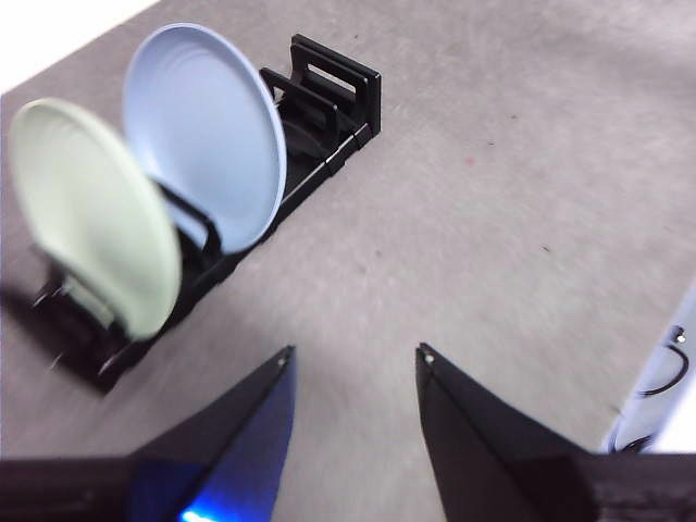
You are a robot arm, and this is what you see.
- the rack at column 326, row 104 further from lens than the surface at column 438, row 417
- Yes
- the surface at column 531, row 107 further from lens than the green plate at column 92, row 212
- Yes
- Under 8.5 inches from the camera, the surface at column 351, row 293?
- No
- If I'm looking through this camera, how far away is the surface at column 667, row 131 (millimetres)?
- It's roughly 558 millimetres from the lens.
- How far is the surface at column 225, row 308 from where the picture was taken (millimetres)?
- That's 467 millimetres.
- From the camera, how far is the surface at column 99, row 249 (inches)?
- I'd estimate 17.1 inches.
